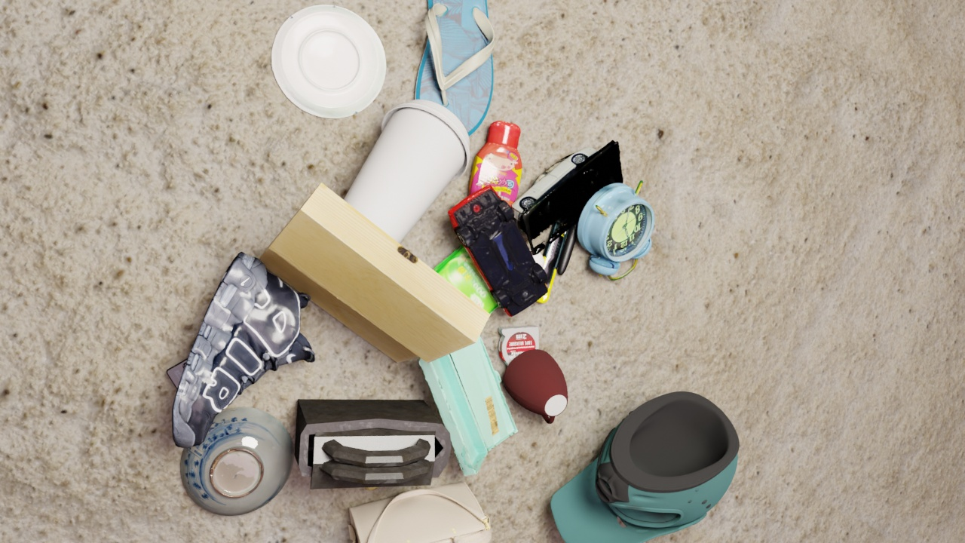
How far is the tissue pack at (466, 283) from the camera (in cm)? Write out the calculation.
Opposite edges: (447, 256), (493, 311)
Real size across the view ~ 10.6 cm
Size in pixels = sqrt((493 - 447)**2 + (311 - 256)**2) = 72 px
Focal length ~ 690 px
Depth = focal length * real size / size in pixels = 690 * 10.6 / 72 = 101.6 cm
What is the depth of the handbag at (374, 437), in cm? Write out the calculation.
Opposite edges: (293, 442), (450, 442)
Real size across the view ~ 20.6 cm
Size in pixels = 450 - 293 = 157 px
Depth = focal length * real size / size in pixels = 690 * 20.6 / 157 = 90.5 cm
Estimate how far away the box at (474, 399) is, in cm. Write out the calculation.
Opposite edges: (431, 361), (476, 473)
Real size across the view ~ 17.7 cm
Size in pixels = sqrt((476 - 431)**2 + (473 - 361)**2) = 121 px
Depth = focal length * real size / size in pixels = 690 * 17.7 / 121 = 100.9 cm
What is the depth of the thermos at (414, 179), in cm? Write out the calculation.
Opposite edges: (450, 111), (365, 217)
Real size across the view ~ 17.8 cm
Size in pixels = sqrt((450 - 365)**2 + (217 - 111)**2) = 136 px
Depth = focal length * real size / size in pixels = 690 * 17.8 / 136 = 90.3 cm
